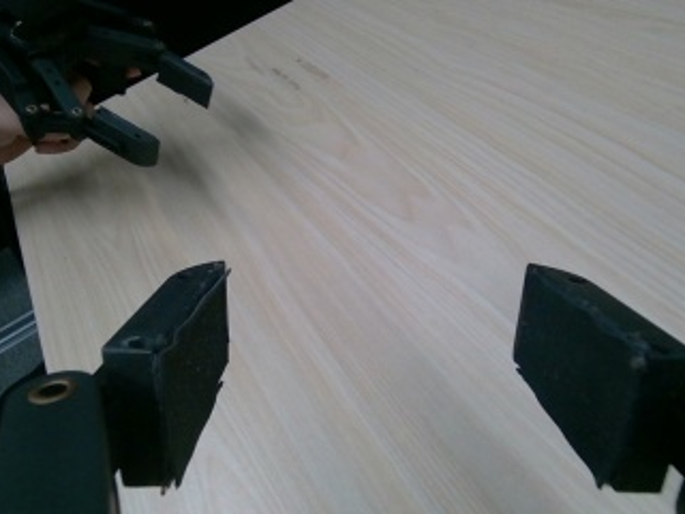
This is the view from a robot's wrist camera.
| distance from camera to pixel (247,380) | 9.8in |
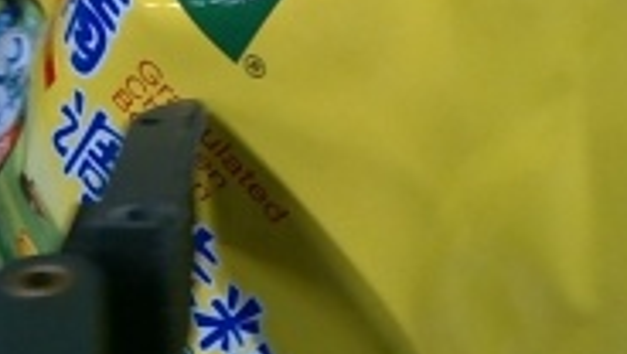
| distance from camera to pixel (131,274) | 2.8in |
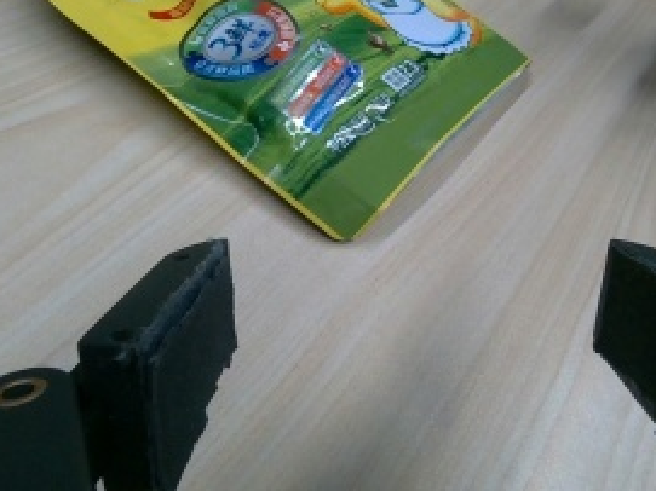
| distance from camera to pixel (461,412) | 5.5in |
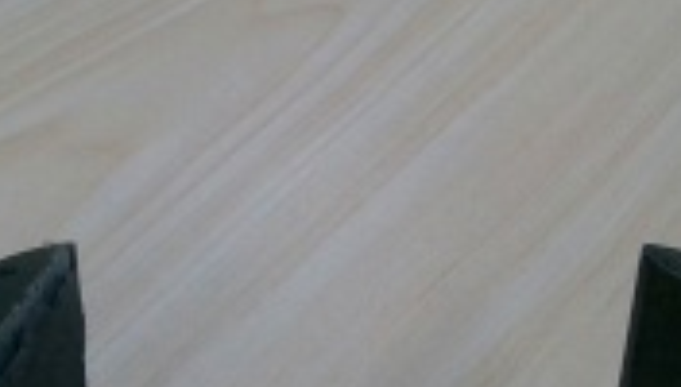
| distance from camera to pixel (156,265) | 6.9in |
